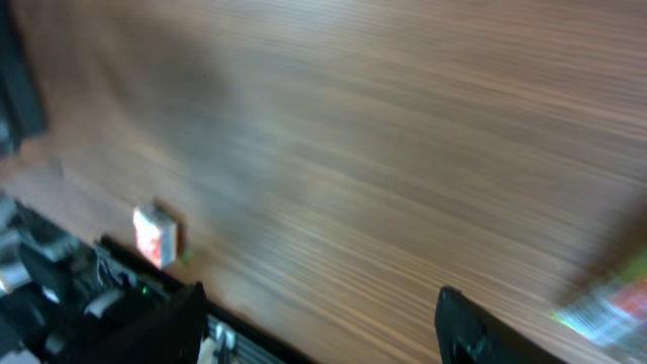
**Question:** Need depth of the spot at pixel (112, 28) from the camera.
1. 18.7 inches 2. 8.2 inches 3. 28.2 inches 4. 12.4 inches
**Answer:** 4.

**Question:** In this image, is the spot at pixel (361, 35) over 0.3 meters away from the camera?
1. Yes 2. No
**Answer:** 2.

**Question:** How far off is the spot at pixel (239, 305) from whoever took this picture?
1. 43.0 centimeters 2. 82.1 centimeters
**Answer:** 1.

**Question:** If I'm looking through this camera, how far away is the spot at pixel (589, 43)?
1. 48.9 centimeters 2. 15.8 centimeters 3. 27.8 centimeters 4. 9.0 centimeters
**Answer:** 2.

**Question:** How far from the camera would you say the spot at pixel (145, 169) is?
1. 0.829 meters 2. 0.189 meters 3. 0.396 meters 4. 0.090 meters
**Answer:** 3.

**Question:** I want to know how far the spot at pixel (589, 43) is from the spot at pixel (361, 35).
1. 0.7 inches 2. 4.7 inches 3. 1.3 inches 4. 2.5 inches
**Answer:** 2.

